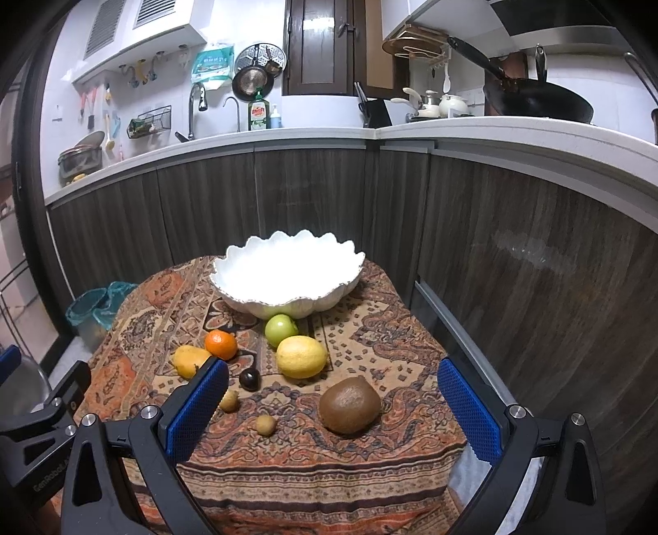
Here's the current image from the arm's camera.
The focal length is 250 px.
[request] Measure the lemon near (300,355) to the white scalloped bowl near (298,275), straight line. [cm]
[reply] ~27.0 centimeters.
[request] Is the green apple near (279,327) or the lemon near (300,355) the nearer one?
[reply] The lemon.
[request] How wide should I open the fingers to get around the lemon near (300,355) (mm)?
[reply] ~60 millimeters.
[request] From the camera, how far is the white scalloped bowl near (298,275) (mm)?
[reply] ~532 millimeters.
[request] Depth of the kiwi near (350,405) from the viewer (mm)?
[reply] ~225 millimeters.
